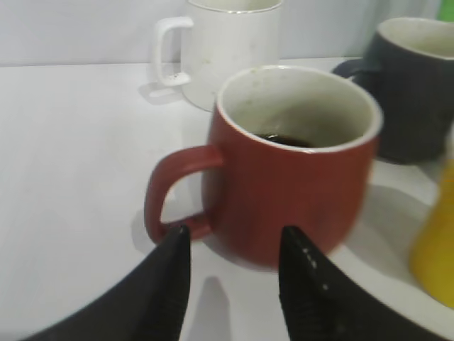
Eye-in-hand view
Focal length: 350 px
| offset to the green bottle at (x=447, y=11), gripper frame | right 18.7 cm, up 8.6 cm and forward 23.2 cm |
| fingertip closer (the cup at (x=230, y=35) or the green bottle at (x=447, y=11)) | the cup |
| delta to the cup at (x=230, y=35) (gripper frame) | left 0.1 cm, up 6.7 cm and forward 18.9 cm |
